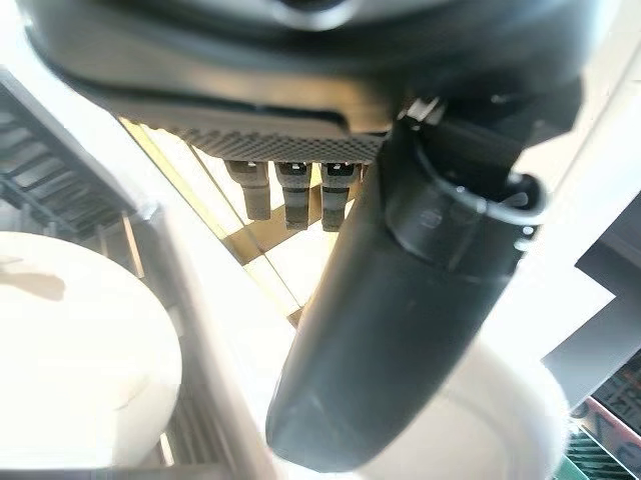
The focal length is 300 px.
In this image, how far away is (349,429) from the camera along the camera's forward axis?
70 mm

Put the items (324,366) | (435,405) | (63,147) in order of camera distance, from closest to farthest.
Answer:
(324,366) < (435,405) < (63,147)

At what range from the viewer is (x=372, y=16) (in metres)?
0.037

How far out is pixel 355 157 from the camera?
0.237 ft

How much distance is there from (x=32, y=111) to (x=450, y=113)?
461mm

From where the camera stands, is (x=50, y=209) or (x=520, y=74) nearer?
(x=520, y=74)

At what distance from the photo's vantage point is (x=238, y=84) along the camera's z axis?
0.046 m

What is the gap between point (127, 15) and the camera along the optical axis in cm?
3.7

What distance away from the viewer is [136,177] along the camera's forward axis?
452 mm

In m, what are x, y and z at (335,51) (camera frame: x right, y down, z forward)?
(0.000, -0.027, 0.041)

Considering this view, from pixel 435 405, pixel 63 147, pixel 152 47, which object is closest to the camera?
pixel 152 47

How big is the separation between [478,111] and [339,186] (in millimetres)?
92

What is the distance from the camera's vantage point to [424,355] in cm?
6.0

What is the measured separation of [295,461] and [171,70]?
8.8 centimetres

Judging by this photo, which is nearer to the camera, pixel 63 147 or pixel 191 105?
pixel 191 105

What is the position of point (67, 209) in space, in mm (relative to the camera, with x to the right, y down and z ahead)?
(-344, -54, 393)

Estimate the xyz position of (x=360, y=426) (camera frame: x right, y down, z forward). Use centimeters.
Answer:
(0.6, 4.0, 7.0)

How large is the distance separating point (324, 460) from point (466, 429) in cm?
8.6

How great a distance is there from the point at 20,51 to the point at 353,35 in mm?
458

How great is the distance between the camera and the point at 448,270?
51 millimetres

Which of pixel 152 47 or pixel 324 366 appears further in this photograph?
pixel 324 366

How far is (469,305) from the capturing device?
55 mm
